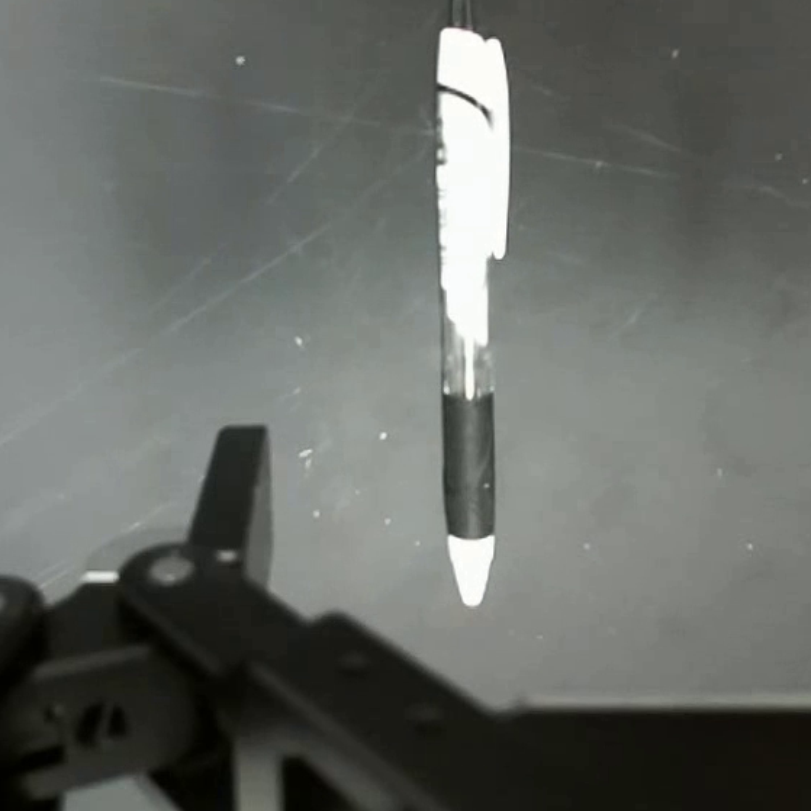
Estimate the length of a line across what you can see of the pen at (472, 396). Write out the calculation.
True size ≈ 13.1 cm
Edge pixels: (472, 28), (472, 605)
Size in pixels = 605 − 28 = 577 px
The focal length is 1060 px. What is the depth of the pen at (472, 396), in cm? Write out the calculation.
Depth = focal length × true size / size in pixels = 1060 × 13.1 / 577 = 24.1 cm
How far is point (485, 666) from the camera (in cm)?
26.6
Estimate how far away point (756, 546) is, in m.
0.257
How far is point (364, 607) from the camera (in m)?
0.259
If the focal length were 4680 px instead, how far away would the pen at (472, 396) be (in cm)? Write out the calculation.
Depth = focal length × true size / size in pixels = 4680 × 13.1 / 577 = 106.3 cm
